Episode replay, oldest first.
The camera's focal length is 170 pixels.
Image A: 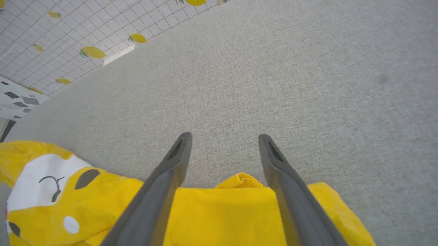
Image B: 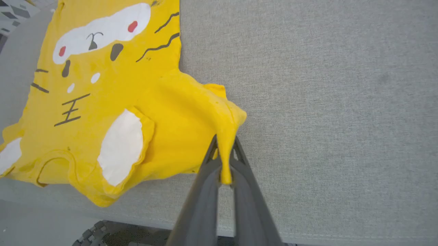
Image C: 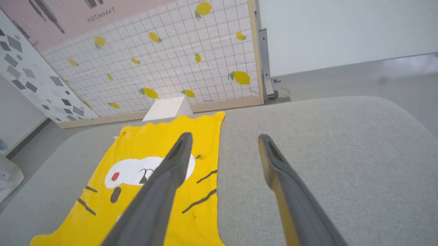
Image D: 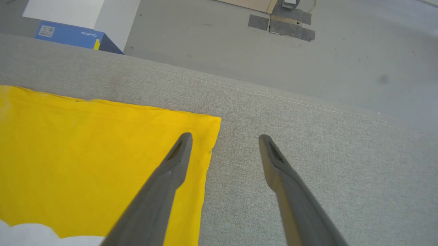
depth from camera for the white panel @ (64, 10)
approx. 0.406m
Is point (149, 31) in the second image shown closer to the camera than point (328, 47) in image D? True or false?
true
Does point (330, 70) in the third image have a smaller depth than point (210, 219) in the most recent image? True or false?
false
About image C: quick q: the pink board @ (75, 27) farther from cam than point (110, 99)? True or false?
false
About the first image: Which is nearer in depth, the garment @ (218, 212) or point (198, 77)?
the garment @ (218, 212)
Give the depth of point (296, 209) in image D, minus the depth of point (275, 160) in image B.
-0.113m
